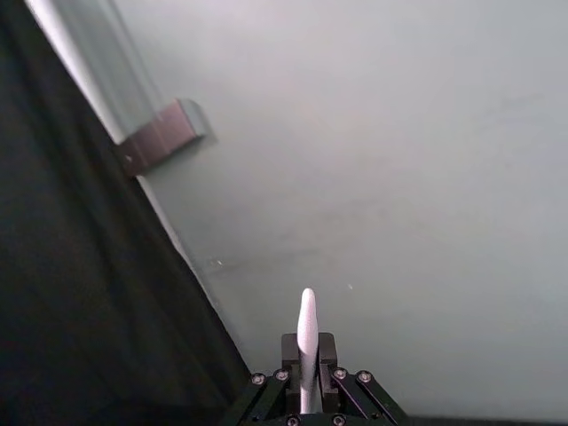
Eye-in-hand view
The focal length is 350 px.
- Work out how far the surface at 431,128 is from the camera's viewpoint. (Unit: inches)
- 22.8 in
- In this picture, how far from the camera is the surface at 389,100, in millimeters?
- 593 mm
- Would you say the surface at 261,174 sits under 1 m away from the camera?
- yep
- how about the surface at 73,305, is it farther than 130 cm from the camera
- nope
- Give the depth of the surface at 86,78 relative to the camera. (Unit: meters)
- 0.851 m
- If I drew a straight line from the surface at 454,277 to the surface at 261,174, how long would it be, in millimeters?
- 434 mm
